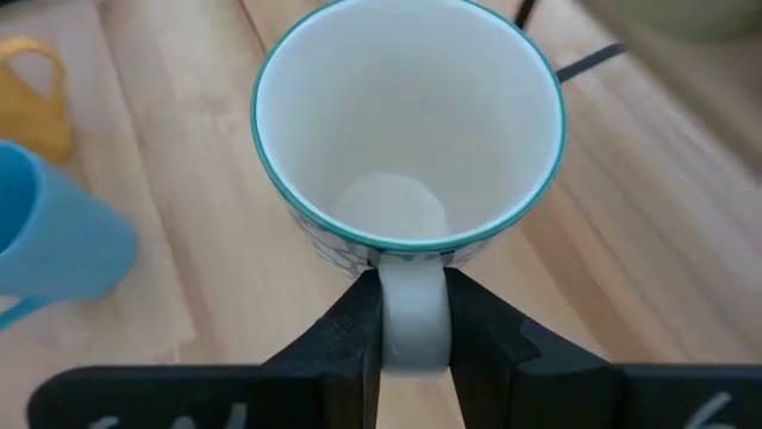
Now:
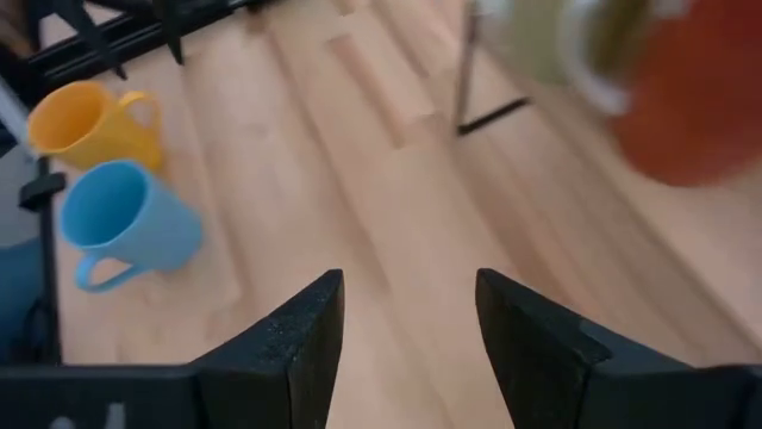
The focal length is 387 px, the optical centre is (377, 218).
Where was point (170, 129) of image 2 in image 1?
[85, 99]
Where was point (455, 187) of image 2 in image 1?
hidden
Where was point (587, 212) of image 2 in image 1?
[645, 216]
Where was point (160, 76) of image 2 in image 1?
[69, 27]
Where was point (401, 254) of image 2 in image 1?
hidden
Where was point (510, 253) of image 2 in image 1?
[557, 269]
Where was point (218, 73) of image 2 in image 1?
[152, 25]
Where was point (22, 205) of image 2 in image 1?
out of view
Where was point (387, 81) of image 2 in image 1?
hidden
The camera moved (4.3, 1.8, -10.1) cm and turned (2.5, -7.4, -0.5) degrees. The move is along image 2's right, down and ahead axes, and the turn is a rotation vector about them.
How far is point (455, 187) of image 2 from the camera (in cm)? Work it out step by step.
In image 1: hidden, so can't triangulate
Depth ≈ 40.1 cm
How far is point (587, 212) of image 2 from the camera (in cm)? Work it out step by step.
In image 1: (645, 216)
Lens distortion: small
Corrected for the turn = (645, 216) rotated by (-2.5, 7.4, 0.5) degrees = (727, 236)
Shift in x = 727 - 587 = 140 px
Pixels from centre = 727 - 377 = 350 px
Depth = (focal length · move right - pixels from centre · move ahead) / shift = (387 · 4.3 - 350 · (-10.1)) / 140 = (1664.1 - (-3535)) / 140 = 5199.1 / 140 = 37.1 cm
